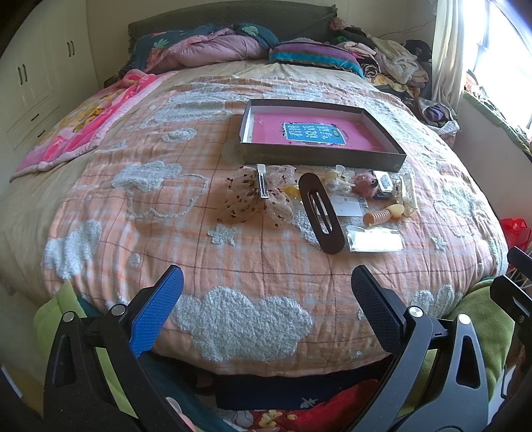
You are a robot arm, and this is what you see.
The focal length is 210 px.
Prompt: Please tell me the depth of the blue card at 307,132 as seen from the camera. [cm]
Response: 39.3

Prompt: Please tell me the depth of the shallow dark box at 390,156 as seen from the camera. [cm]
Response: 30.5

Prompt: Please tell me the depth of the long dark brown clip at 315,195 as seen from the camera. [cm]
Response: 25.5

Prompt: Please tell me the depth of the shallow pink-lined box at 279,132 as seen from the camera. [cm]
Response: 39.6

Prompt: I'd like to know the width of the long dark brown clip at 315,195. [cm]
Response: 3.2

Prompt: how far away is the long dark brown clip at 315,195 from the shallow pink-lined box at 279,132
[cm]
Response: 20.2

